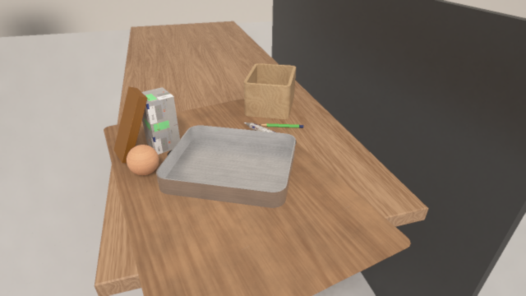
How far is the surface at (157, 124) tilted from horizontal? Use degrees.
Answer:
90
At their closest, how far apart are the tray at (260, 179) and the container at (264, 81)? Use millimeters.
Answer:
126
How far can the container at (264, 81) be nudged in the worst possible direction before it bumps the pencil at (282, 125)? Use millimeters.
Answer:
37
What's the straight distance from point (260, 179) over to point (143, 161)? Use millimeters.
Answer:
213
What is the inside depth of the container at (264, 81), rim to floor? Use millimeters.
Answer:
78
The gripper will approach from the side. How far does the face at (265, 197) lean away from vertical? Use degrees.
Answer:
0
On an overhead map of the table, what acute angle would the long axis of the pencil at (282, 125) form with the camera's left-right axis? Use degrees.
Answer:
4
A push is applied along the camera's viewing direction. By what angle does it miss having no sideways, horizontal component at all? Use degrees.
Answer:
58
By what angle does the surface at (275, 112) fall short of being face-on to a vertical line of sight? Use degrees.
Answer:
90
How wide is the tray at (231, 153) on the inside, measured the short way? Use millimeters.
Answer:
188
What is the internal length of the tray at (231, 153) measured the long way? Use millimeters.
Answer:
225
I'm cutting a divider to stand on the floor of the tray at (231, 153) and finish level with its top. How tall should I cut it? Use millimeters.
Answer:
32
